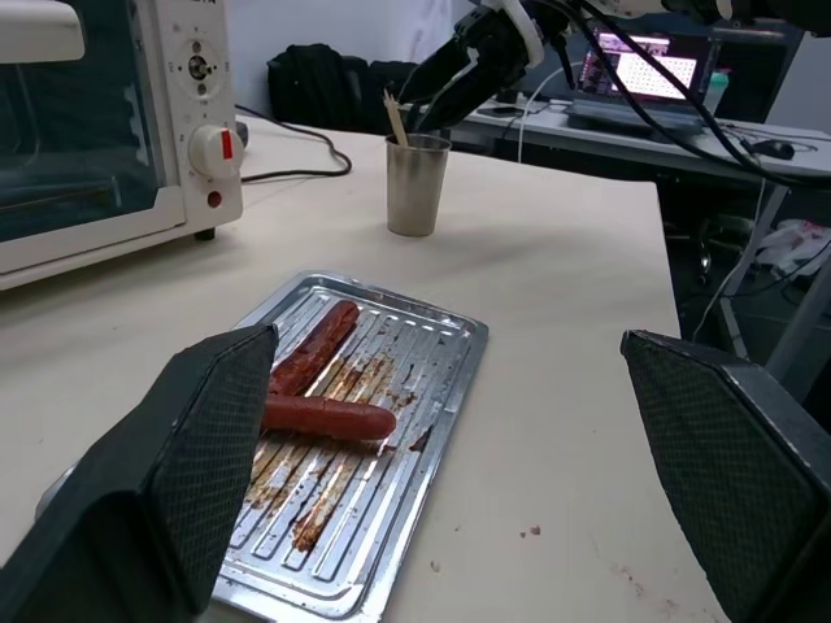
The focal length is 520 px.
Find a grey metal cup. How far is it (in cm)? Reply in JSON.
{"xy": [417, 168], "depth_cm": 45.9}
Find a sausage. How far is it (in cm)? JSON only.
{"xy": [318, 415], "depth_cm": 24.2}
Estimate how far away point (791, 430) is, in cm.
6.3
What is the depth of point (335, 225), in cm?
49.4
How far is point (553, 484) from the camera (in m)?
0.234
